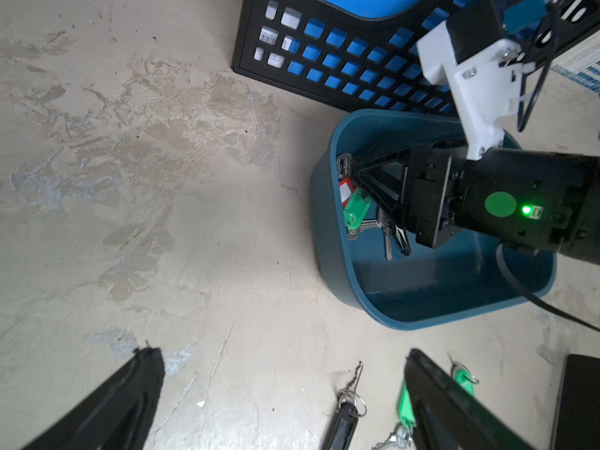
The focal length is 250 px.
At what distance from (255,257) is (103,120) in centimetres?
16.2

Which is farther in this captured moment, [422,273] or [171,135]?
[422,273]

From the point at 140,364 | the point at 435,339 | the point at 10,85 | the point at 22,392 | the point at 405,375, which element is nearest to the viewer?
the point at 140,364

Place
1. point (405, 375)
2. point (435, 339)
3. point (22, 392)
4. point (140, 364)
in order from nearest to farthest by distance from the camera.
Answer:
point (140, 364), point (405, 375), point (22, 392), point (435, 339)

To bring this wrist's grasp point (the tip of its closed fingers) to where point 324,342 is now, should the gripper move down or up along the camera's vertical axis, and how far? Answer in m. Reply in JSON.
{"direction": "down", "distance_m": 0.049}

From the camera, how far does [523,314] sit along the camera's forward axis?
0.33 m

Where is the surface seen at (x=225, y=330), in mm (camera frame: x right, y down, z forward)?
(-60, 78, 198)

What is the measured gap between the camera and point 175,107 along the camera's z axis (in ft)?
0.71

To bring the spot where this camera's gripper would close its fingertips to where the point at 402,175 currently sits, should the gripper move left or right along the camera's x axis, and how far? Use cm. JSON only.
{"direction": "right", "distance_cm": 8.5}

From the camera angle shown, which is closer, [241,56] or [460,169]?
[460,169]

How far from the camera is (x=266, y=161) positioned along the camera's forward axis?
24.0 centimetres

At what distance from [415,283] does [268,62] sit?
0.841 feet

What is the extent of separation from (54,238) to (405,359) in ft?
1.01

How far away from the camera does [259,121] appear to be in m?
0.25

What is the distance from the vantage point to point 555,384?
1.074 feet

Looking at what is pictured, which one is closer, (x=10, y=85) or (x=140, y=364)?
(x=140, y=364)

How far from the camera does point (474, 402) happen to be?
0.242 feet

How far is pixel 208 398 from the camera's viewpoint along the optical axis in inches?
7.28

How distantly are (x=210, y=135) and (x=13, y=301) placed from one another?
6.98 inches

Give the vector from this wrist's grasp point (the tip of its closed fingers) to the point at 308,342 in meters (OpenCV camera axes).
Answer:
(0.013, 0.048, 0.126)

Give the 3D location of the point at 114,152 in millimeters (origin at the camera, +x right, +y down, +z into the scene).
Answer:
(-149, -55, 191)

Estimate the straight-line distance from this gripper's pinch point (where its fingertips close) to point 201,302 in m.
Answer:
0.12

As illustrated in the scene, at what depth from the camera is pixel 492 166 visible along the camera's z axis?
167 millimetres

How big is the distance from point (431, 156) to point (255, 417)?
0.725 feet

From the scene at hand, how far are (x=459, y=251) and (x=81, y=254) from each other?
1.218 ft

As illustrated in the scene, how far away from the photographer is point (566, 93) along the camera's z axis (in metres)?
0.50

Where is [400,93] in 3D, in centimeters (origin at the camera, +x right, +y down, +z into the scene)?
(10.4, -12.8, 26.6)
